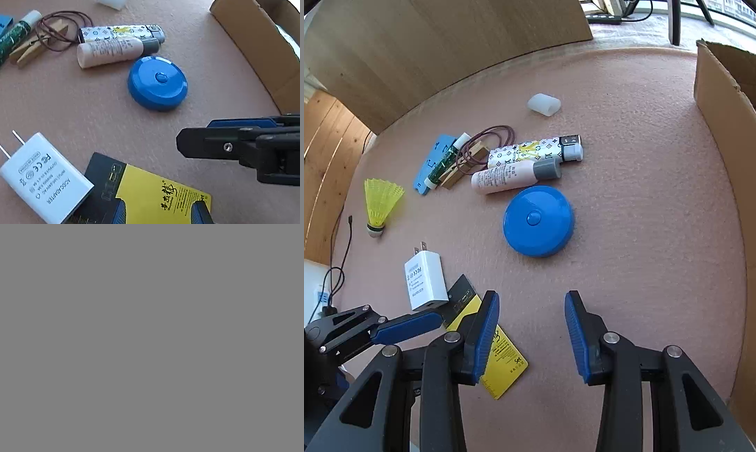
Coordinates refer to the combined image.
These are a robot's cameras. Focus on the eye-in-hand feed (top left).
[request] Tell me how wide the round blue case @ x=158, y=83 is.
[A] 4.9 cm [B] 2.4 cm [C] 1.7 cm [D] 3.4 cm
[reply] A
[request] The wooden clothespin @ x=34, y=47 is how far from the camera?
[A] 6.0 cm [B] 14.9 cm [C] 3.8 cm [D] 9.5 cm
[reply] B
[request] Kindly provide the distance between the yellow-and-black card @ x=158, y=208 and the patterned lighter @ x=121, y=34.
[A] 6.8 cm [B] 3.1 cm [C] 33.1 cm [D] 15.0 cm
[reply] D
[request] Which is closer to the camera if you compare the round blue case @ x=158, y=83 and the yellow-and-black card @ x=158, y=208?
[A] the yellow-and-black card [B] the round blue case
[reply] A
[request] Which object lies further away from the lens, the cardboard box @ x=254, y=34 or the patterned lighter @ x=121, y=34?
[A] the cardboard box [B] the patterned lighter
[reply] A
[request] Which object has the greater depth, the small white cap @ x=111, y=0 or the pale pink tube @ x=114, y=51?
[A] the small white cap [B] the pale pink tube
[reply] A
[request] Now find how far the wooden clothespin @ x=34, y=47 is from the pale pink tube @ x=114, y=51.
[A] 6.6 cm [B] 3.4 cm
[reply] A
